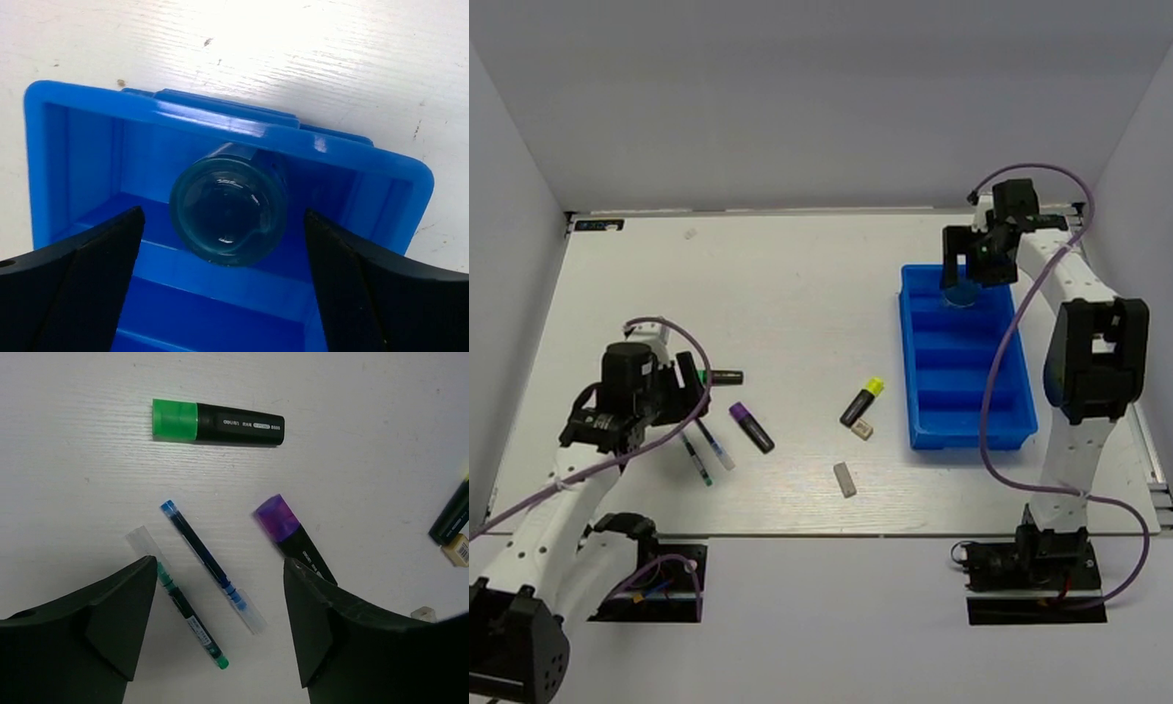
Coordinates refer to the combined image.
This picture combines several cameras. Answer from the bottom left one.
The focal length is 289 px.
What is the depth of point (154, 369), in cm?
21.4
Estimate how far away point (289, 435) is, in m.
0.248
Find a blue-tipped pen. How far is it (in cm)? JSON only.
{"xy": [209, 565], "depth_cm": 23.6}
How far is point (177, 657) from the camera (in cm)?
24.4
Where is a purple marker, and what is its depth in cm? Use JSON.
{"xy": [293, 535], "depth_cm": 24.3}
